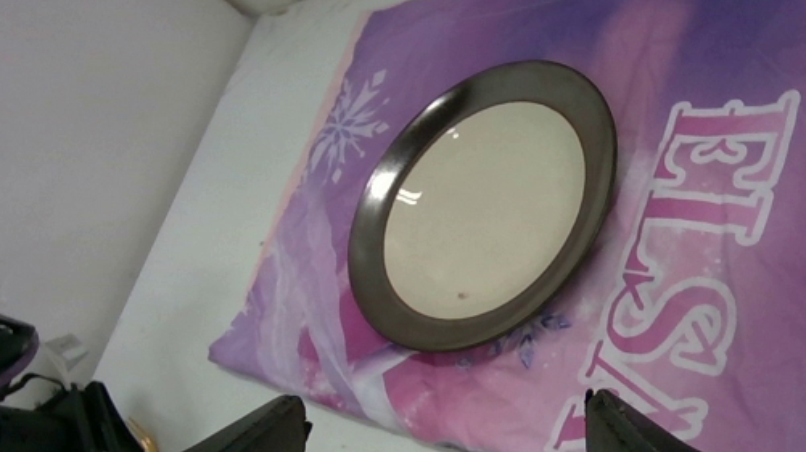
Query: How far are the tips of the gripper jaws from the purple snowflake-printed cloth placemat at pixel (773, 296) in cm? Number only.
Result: 23.3
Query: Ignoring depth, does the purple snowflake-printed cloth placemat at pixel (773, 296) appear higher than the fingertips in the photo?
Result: yes
